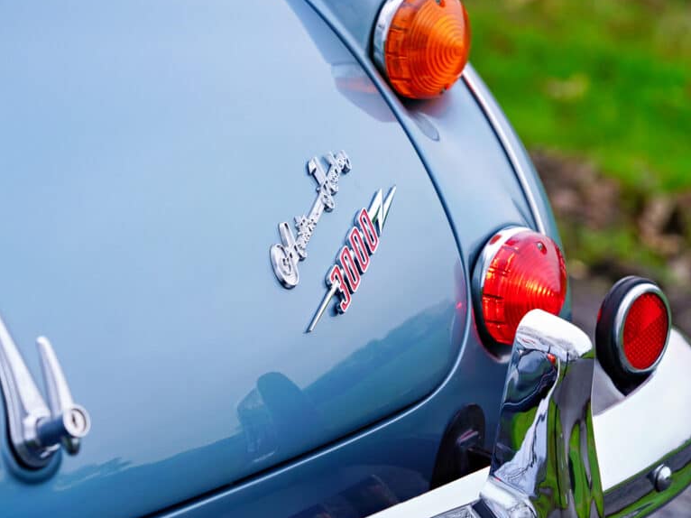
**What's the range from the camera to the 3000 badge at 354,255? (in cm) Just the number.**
104.5

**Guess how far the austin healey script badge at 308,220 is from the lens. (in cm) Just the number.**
102.9

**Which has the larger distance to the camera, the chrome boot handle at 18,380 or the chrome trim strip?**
chrome trim strip

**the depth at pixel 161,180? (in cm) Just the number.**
98.0

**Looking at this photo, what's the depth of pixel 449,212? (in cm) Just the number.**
111.6

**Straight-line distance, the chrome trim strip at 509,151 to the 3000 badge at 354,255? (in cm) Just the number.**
22.4

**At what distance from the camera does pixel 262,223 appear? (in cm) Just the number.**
100.7

